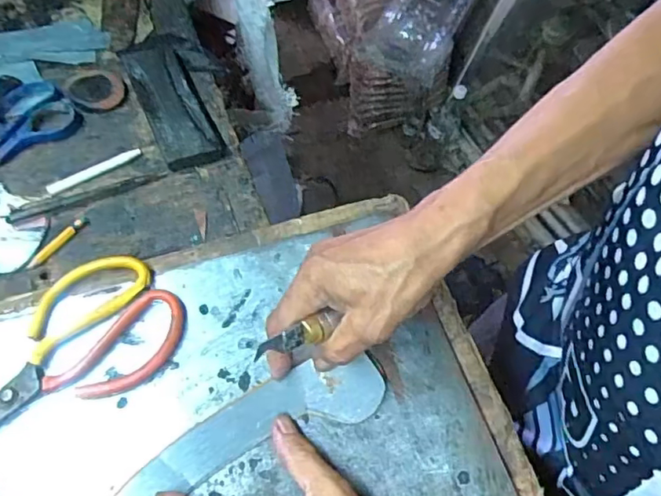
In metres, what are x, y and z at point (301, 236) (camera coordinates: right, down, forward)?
(-0.023, -0.009, 0.442)

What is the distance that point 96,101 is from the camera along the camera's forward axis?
0.54 m

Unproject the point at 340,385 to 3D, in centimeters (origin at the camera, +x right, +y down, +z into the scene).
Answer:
(0.7, 9.4, 38.4)

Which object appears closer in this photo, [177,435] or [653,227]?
[653,227]

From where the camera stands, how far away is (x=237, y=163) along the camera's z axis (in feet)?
1.72

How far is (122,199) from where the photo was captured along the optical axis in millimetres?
493

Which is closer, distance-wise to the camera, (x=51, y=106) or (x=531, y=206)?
(x=531, y=206)

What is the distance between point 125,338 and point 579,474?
317mm

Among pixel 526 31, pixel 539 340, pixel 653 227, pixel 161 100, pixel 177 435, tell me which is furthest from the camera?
pixel 526 31

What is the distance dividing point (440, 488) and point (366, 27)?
156.2cm

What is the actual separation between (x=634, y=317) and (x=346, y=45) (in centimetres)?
157.4

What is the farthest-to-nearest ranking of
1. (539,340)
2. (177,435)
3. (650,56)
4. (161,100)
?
(161,100) > (539,340) > (177,435) > (650,56)

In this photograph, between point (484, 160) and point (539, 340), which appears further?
point (539, 340)

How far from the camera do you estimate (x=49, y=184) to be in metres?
0.49

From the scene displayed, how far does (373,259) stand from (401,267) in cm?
1.8

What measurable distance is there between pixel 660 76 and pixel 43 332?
0.43m

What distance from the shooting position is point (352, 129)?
1.68 meters

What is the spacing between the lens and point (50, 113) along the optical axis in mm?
526

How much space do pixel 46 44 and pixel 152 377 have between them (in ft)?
1.40

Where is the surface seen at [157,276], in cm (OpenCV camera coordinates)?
(-13.1, 2.2, 42.4)

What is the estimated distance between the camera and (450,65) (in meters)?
1.64

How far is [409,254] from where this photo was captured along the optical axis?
326mm

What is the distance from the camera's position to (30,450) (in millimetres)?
360
